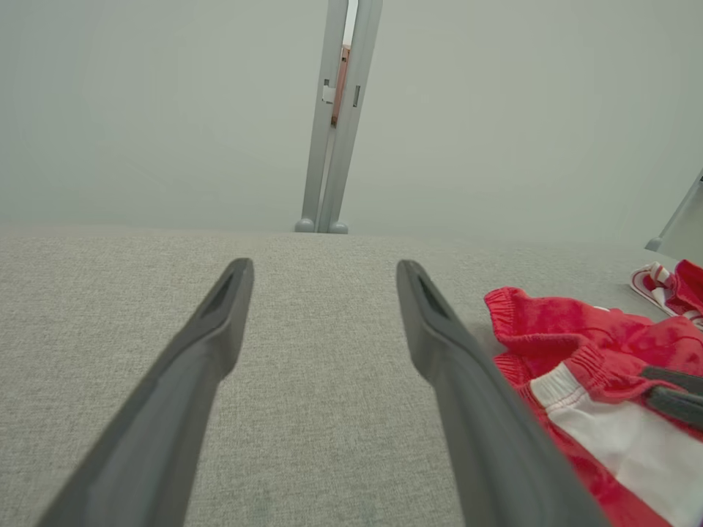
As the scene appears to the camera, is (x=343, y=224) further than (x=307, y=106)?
Yes

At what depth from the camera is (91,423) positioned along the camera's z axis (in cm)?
17.4

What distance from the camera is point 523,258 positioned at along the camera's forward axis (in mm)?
460

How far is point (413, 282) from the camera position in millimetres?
101

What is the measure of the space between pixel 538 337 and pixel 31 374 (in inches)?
12.02

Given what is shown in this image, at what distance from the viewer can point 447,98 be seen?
2.187ft

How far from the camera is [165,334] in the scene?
233 millimetres

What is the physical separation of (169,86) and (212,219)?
245mm

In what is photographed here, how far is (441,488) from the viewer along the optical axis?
19.2 cm

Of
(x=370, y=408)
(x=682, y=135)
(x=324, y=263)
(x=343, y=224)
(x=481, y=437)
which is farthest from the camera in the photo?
(x=682, y=135)

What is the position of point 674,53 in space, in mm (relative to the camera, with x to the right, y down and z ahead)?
(656, -428, 744)

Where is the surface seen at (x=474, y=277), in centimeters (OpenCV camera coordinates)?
(12.6, 1.4, 38.4)

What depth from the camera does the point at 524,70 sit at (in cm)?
67.8

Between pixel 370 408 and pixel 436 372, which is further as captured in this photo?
pixel 370 408

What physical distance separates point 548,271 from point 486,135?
0.399 meters

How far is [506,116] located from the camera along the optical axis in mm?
719

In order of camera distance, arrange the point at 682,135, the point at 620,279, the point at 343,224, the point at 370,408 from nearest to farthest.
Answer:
1. the point at 370,408
2. the point at 620,279
3. the point at 343,224
4. the point at 682,135

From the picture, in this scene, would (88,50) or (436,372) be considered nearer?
(436,372)

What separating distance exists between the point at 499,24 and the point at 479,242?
0.416 meters

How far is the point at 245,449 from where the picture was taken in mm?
183

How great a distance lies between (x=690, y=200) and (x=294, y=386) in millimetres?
1220

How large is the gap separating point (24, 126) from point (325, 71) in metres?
0.497

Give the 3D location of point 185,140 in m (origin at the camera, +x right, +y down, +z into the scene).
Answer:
(-0.285, -0.214, 0.583)
